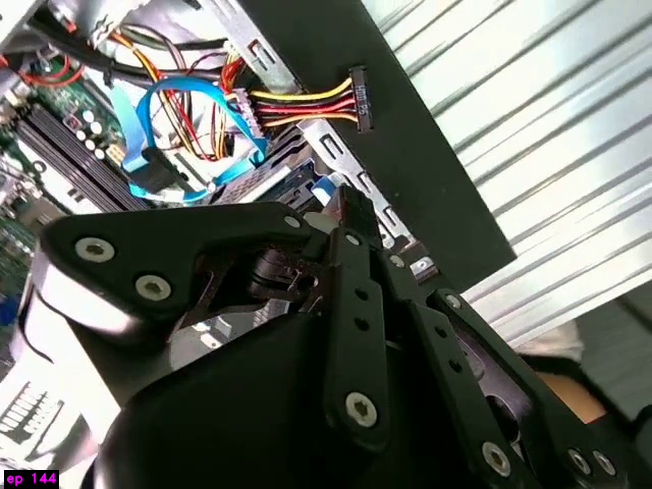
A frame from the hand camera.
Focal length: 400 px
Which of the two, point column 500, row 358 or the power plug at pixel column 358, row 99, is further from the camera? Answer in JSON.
{"value": "power plug at pixel column 358, row 99"}
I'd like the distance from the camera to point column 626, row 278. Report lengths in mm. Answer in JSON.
{"value_mm": 425}
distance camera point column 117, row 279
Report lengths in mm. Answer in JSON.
{"value_mm": 69}
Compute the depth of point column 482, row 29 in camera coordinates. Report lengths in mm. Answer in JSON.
{"value_mm": 311}
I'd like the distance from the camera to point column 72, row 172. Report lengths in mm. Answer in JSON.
{"value_mm": 334}
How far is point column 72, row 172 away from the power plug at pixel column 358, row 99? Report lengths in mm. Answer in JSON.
{"value_mm": 288}
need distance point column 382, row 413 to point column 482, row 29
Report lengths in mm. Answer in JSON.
{"value_mm": 333}
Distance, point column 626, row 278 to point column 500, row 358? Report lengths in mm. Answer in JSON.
{"value_mm": 421}
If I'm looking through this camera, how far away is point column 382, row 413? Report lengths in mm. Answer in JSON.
{"value_mm": 66}
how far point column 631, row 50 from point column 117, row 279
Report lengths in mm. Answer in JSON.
{"value_mm": 411}
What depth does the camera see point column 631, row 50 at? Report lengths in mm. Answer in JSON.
{"value_mm": 321}
